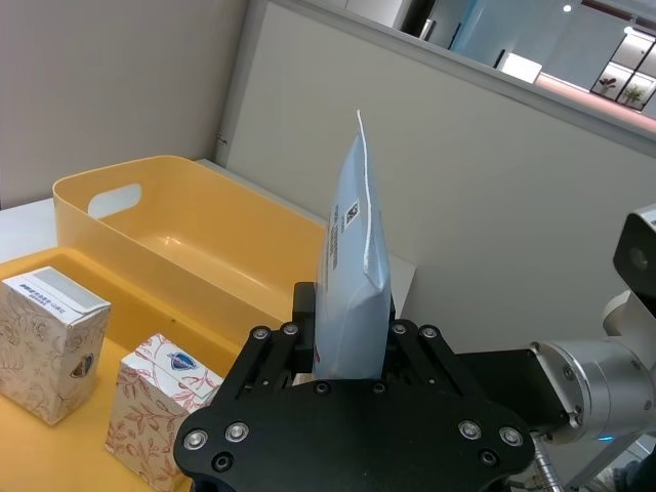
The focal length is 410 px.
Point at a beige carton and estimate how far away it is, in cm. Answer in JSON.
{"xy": [51, 328], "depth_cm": 26.4}
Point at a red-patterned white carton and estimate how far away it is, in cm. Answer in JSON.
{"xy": [159, 405], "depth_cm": 25.1}
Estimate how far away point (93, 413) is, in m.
0.32
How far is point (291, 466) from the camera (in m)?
0.10
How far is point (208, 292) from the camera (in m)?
0.33
